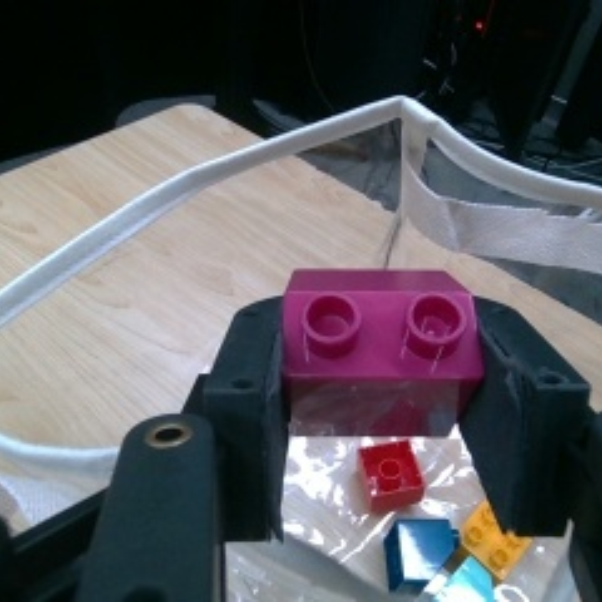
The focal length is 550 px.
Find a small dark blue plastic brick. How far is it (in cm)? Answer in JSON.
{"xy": [422, 538], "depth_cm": 27.7}
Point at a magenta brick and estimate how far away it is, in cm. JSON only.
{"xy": [382, 367], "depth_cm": 8.6}
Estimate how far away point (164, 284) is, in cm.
41.4
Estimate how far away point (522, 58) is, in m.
1.699
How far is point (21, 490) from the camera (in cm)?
17.2
